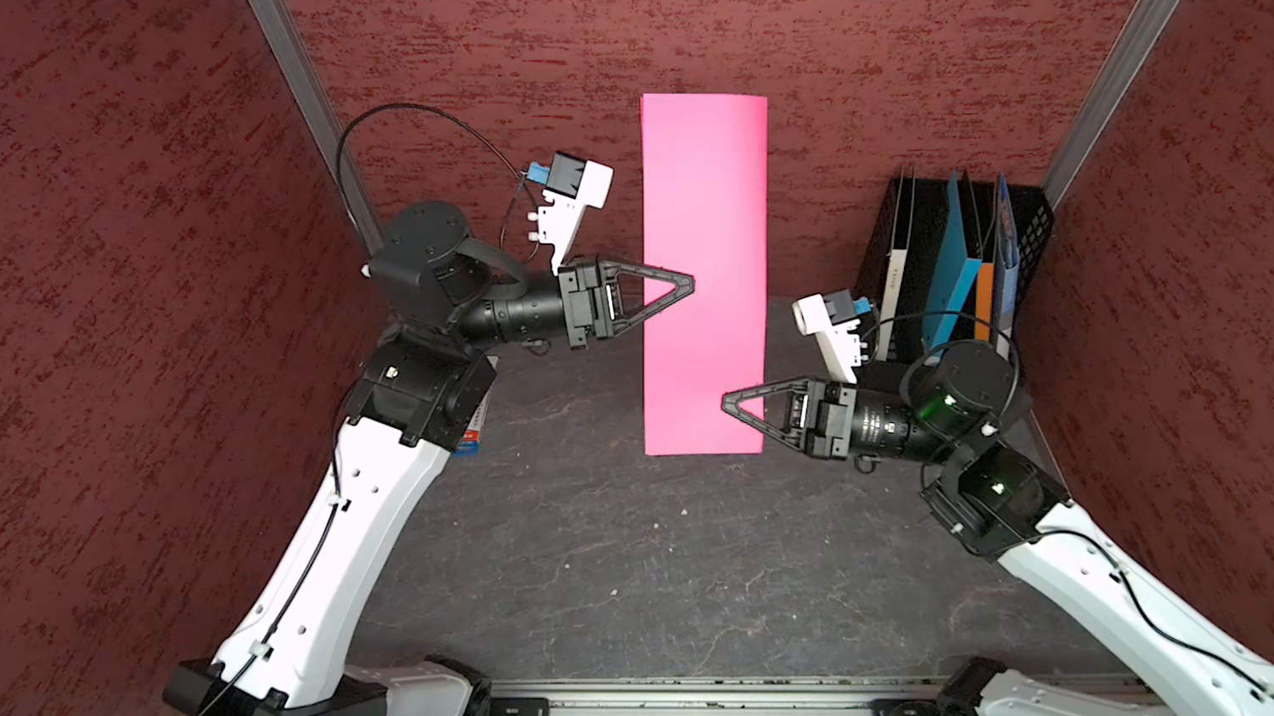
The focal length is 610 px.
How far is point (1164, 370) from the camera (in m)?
0.827
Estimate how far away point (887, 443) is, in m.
0.517
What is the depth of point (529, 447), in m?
1.015
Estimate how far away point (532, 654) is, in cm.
81.4
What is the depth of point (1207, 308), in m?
0.768
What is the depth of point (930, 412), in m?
0.499
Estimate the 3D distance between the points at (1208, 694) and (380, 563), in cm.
56.7
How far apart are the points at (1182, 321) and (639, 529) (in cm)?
79.8
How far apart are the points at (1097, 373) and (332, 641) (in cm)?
106.5
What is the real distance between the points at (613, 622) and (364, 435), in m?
0.536
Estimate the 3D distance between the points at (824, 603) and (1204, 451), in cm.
51.8
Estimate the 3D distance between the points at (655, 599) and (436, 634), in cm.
29.9
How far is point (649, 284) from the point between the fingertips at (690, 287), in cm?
3.4
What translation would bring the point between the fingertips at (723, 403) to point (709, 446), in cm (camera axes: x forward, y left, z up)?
-0.3, 1.3, -3.7
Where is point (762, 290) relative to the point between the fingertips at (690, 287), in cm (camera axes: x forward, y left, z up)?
1.6, -6.2, 0.0
